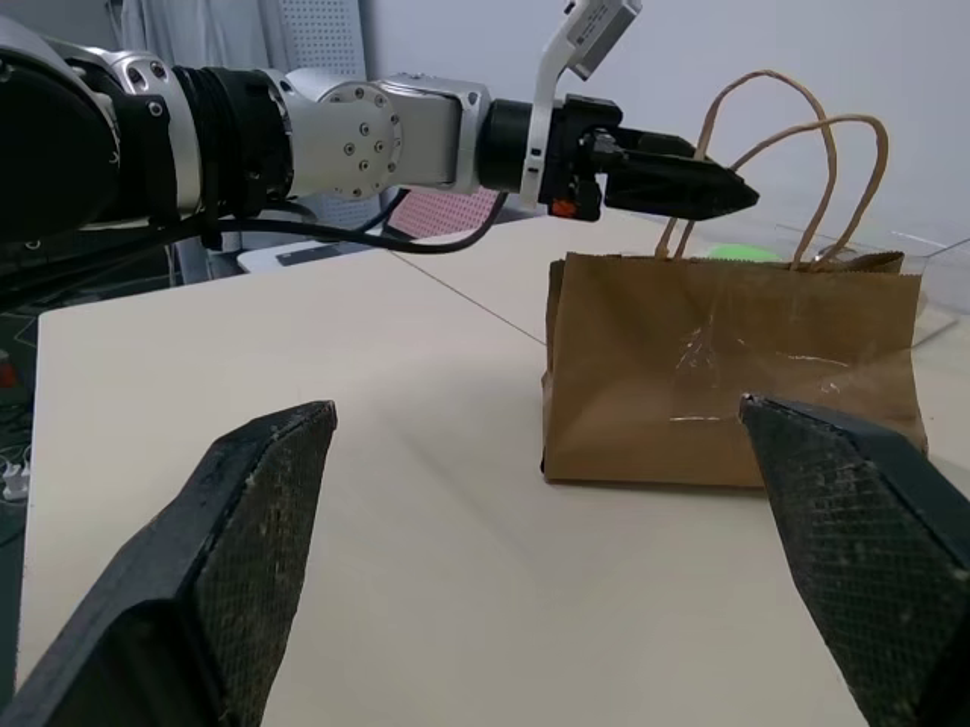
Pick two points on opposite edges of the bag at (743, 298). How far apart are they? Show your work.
Physical span: about 20.7 cm
Edge pixels: (547, 306), (916, 292)
Apparent span = sqrt((916 - 547)^2 + (306 - 292)^2) = 369 px
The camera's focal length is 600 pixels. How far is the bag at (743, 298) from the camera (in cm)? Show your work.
Distance from the camera = focal length * physical span / apparent span = 600 * 20.7 / 369 = 33.7 cm
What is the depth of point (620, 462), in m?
0.352
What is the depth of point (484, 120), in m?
0.327
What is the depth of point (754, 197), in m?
0.314
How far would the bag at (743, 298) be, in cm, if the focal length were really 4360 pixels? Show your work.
Distance from the camera = focal length * physical span / apparent span = 4360 * 20.7 / 369 = 244.6 cm
